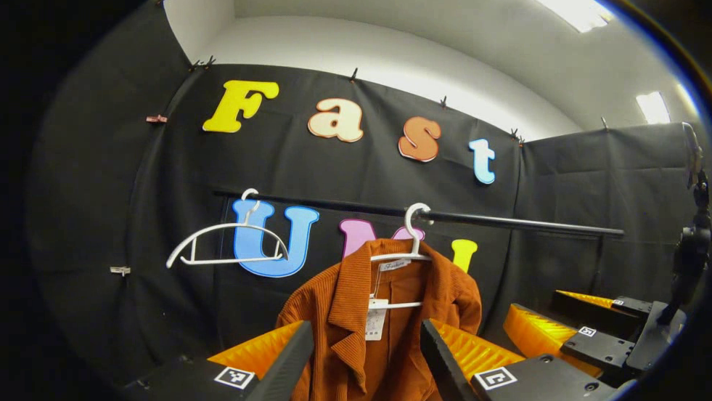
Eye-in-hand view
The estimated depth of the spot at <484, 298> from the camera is 0.938 meters.
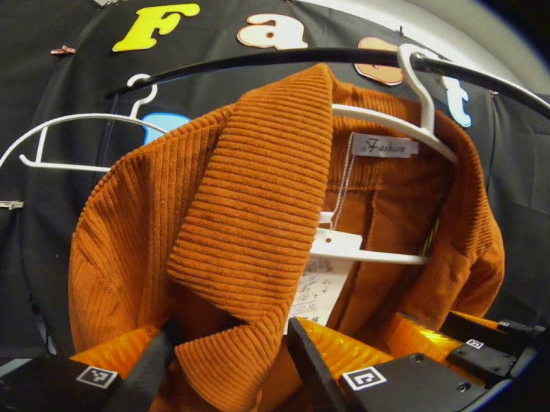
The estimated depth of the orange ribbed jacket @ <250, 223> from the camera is 0.090 meters.
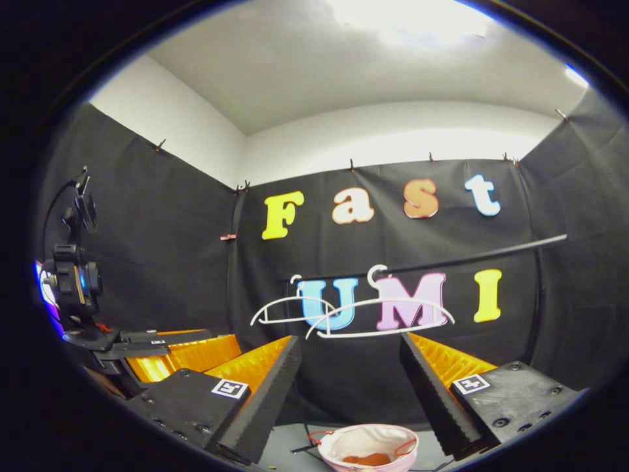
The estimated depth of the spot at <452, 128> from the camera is 1.404 meters.
